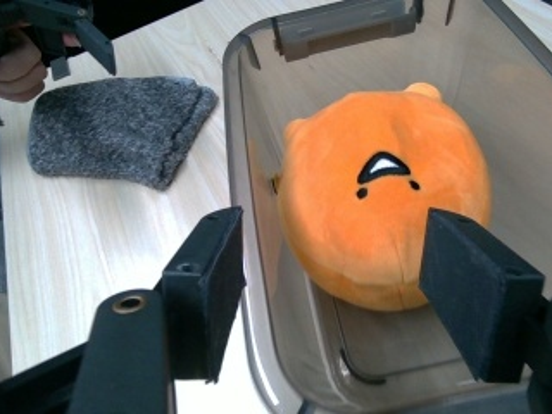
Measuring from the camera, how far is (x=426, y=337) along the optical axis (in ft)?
0.784

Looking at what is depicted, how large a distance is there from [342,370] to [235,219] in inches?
7.26

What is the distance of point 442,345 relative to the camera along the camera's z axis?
9.22 inches

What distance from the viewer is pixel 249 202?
16.3 centimetres

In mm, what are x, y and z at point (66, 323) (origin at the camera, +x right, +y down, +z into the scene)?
(-162, 90, 298)

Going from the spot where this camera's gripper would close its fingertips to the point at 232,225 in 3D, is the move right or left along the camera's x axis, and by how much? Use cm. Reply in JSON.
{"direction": "left", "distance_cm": 2.6}

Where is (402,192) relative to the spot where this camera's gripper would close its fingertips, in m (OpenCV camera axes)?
(0.045, -0.014, 0.063)

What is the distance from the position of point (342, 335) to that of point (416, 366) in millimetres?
50

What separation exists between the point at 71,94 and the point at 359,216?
341mm

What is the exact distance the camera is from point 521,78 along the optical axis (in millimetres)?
195

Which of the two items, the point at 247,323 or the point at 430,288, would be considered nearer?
the point at 430,288

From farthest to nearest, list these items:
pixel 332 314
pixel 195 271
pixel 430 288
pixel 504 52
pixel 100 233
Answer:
pixel 100 233, pixel 332 314, pixel 504 52, pixel 430 288, pixel 195 271

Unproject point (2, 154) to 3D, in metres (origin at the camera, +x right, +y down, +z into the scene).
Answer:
(-0.299, -0.058, 0.425)

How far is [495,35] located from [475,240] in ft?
0.604

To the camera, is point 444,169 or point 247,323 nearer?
point 247,323

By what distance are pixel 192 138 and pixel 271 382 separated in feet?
0.962

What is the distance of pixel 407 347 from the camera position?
9.37 inches

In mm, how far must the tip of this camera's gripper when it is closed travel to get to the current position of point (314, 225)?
81

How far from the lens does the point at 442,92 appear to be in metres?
0.270

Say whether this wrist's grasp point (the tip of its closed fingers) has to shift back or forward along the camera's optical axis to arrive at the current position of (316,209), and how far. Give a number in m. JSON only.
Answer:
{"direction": "forward", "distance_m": 0.080}

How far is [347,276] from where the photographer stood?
0.183 metres

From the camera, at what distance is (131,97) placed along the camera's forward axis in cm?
37.7

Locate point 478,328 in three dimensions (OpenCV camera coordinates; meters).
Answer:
(0.042, 0.025, 0.075)

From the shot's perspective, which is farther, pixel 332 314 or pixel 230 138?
pixel 332 314

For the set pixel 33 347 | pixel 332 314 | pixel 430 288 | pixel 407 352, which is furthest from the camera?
pixel 33 347

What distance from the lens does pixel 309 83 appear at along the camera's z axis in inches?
10.52

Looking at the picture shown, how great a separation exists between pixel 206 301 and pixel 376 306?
0.136 m
